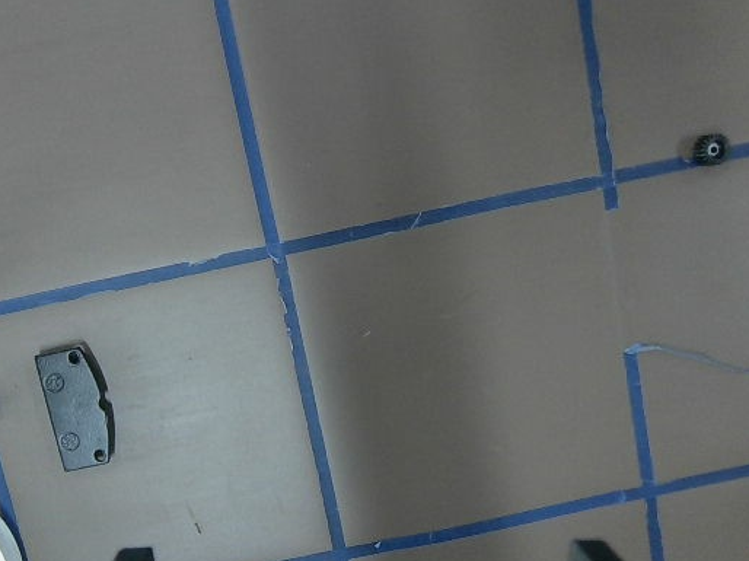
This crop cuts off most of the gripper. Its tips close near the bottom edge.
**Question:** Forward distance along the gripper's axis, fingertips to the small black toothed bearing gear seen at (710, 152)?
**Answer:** 33.0 cm

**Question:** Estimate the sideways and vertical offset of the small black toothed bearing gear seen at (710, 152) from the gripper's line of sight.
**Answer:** 26.9 cm to the right and 13.6 cm up

